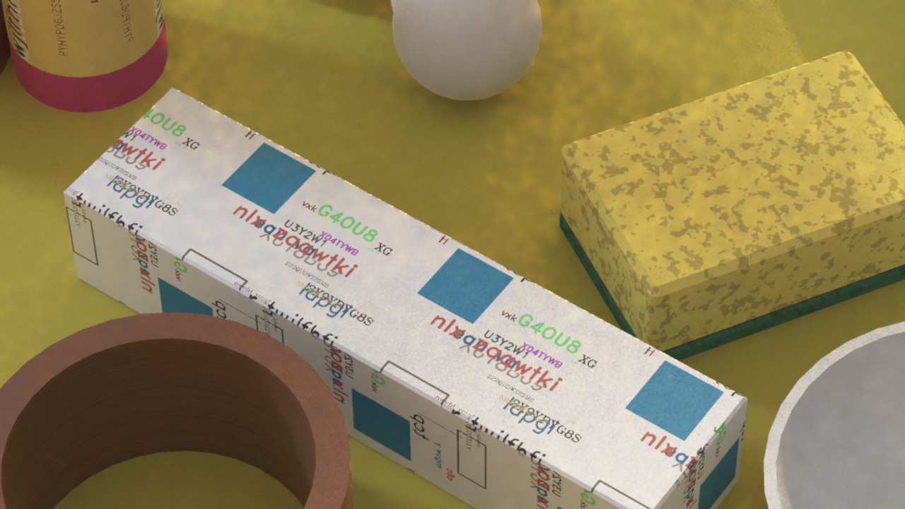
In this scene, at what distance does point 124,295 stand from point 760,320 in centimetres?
17.1

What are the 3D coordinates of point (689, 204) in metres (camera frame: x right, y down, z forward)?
(0.062, -0.013, 0.800)

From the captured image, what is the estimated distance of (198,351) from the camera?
759 mm

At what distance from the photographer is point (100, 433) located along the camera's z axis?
77.7 cm

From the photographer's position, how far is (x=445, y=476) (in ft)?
2.553

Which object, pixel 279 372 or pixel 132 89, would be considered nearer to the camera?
pixel 279 372

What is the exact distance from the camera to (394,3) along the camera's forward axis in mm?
861

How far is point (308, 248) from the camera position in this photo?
2.585 feet

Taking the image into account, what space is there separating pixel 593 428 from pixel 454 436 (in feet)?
0.119

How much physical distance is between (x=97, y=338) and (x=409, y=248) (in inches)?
3.40

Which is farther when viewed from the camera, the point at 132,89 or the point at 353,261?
the point at 132,89

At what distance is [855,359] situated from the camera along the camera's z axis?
0.771 metres

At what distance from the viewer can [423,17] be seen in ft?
2.765

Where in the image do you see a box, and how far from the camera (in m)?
(401, 324), 0.772 m

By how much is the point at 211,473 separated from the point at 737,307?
0.477ft

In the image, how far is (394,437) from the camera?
0.781 meters

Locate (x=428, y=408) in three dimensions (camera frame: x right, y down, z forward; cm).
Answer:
(-0.6, 3.9, 76.1)
